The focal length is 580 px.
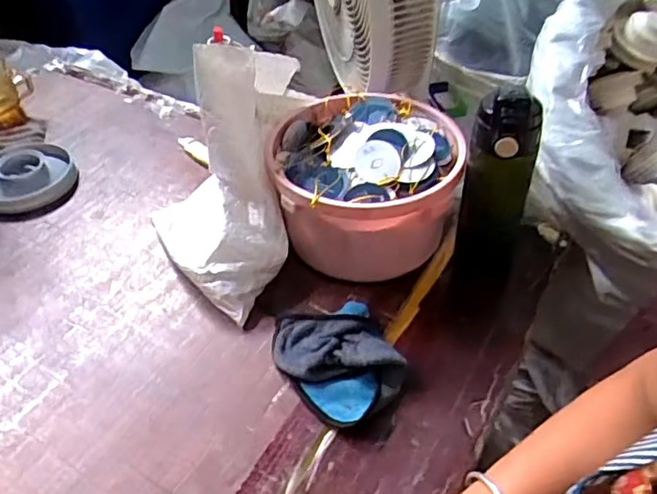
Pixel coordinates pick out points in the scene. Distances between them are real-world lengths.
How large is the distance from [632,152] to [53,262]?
2.371ft

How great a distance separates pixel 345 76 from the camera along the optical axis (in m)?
0.883

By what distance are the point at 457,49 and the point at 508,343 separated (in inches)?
24.78

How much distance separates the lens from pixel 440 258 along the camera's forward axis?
2.303ft

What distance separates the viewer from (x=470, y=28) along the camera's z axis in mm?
1025

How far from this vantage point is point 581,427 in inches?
17.92

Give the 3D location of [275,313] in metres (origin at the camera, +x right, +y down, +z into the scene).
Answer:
(-0.061, 0.076, 0.660)

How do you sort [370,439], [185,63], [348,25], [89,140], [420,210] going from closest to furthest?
[370,439] < [420,210] < [348,25] < [89,140] < [185,63]

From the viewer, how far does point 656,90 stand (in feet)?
2.526

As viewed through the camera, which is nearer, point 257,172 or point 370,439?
point 370,439

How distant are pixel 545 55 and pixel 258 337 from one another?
466 millimetres

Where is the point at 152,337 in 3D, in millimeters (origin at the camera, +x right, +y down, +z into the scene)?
(-191, 98, 625)

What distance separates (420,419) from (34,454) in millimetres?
364

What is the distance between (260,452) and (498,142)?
36.8 centimetres

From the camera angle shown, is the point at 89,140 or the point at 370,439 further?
the point at 89,140

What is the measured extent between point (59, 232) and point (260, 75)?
347mm

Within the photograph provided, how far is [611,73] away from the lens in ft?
2.440

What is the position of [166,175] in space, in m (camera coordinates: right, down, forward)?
(-0.238, -0.106, 0.848)

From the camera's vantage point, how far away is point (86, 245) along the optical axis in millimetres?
743

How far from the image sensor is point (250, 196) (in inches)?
25.37

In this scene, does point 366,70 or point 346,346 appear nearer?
point 346,346

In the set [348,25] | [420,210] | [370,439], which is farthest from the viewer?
[348,25]

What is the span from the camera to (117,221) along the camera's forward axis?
2.548 feet
